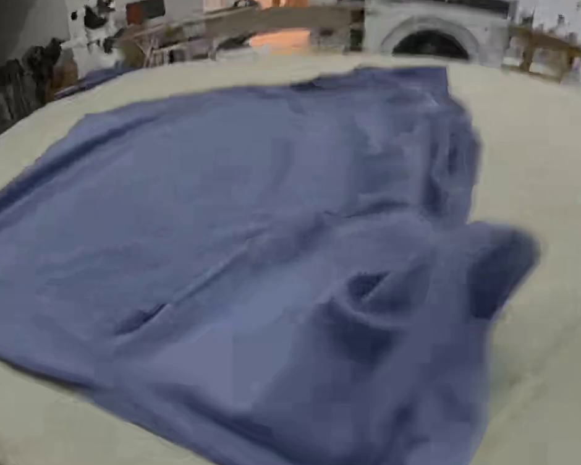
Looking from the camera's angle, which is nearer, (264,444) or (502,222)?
(264,444)

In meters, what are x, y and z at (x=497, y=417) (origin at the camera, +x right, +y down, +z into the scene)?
(0.079, 0.071, 0.106)

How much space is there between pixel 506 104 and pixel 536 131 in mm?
121

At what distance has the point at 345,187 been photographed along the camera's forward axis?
245mm

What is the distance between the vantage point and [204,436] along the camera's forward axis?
100 mm

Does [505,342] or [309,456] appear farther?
[505,342]

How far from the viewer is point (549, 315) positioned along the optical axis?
141 millimetres

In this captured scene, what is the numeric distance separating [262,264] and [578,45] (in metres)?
1.676

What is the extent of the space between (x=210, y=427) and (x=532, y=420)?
12.3 centimetres

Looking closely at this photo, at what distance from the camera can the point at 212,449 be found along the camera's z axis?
97 mm

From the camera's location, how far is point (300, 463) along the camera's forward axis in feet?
0.283

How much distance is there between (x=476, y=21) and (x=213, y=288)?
5.118ft

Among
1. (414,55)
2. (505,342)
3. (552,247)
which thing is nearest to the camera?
(505,342)

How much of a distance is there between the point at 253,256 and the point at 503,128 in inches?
14.43

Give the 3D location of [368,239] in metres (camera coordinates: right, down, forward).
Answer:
(0.033, 0.003, 0.151)

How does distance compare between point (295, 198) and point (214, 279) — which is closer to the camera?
point (214, 279)

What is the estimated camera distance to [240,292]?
13.9cm

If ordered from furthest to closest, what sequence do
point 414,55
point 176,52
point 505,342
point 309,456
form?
point 176,52
point 414,55
point 505,342
point 309,456

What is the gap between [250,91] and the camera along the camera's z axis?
464 mm

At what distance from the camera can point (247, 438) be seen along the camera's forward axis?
0.094 metres

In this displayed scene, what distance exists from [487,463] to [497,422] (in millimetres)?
19

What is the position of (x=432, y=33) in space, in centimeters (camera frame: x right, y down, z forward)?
(51.8, -87.5, 128.9)

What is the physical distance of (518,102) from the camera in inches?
19.50
